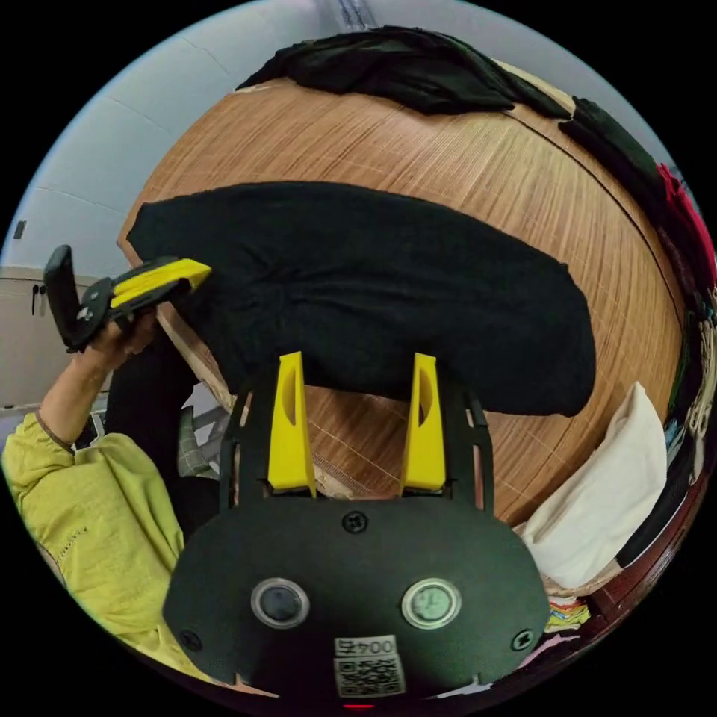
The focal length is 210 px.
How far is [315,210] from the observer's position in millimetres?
218

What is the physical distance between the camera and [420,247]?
0.198 metres

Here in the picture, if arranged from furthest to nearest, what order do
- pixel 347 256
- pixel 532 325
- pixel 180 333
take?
pixel 180 333
pixel 347 256
pixel 532 325

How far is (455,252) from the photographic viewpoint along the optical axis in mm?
191

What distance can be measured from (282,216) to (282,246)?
48 millimetres

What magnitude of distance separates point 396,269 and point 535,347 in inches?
6.36

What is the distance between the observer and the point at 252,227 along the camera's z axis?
0.235 meters

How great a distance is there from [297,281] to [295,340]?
0.070 metres

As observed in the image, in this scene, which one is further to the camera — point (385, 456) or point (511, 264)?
point (385, 456)

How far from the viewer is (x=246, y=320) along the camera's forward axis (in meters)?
0.234

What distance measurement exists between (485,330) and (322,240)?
203 millimetres

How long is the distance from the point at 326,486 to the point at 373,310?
0.245m

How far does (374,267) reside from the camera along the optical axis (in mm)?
208

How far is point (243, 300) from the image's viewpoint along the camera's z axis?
23.6 centimetres

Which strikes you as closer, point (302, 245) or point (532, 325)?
point (532, 325)

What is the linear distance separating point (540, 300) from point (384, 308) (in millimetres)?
168

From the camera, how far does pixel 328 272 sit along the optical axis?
8.61 inches

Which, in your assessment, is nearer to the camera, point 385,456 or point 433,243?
point 433,243

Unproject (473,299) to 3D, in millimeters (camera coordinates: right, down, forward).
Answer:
(111, -63, 184)

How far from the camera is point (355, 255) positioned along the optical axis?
0.212m

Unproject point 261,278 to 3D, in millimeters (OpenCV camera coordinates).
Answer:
(-124, -106, 234)

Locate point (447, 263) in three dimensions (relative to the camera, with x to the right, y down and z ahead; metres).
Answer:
(0.091, -0.105, 0.194)

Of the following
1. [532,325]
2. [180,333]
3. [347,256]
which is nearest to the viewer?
[532,325]
